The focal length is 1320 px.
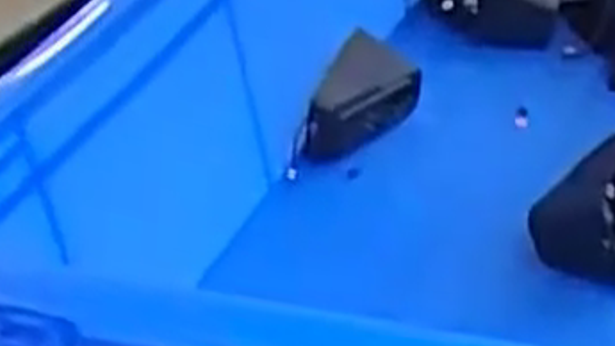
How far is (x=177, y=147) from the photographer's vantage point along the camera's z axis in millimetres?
613

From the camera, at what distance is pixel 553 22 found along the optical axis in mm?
724

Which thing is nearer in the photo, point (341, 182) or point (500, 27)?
point (341, 182)

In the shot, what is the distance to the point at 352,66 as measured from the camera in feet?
2.112

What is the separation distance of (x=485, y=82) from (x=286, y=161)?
5.23 inches

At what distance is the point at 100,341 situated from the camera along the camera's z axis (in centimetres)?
37.8

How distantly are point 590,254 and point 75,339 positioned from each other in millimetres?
245

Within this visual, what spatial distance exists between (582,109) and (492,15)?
0.103 m

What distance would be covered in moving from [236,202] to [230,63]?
68 mm

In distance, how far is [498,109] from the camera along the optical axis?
0.672m

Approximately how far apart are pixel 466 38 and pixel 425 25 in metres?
0.024

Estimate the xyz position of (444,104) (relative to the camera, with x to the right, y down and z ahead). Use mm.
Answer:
(71, -35, 677)

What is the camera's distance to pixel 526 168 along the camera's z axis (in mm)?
647

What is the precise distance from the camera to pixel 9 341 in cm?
39.4

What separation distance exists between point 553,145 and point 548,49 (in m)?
0.089

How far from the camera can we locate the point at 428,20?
28.38 inches

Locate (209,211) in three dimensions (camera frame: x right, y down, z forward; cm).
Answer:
(-4.6, 1.8, 62.3)

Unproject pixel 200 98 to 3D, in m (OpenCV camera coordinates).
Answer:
(-0.048, -0.033, 0.601)

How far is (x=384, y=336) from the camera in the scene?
0.329 meters
